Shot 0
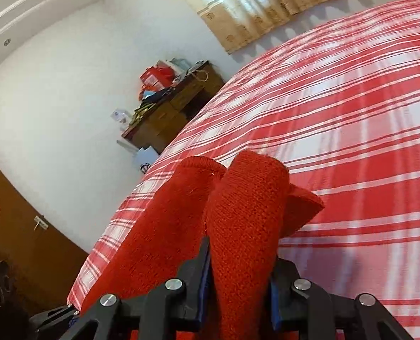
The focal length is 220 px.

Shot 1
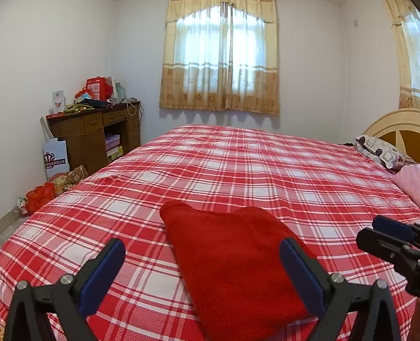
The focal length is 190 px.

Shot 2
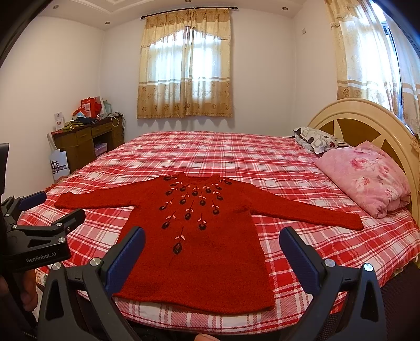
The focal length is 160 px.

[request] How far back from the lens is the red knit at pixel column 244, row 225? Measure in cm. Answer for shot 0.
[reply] 9
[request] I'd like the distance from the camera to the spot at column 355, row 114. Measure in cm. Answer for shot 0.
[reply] 23
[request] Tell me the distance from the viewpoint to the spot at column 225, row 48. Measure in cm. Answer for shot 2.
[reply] 173
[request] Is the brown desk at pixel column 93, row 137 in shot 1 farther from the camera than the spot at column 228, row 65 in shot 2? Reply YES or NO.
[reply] NO
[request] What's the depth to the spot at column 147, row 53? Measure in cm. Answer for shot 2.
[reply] 179
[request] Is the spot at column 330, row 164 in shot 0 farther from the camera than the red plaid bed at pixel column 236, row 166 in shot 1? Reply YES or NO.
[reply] NO
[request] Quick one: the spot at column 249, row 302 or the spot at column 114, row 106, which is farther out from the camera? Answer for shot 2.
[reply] spot at column 114, row 106
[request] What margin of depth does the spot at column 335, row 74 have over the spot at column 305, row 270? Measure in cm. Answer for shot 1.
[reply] 172
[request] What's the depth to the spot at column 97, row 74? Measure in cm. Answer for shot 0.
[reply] 209
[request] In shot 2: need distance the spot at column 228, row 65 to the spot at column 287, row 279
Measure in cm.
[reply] 244
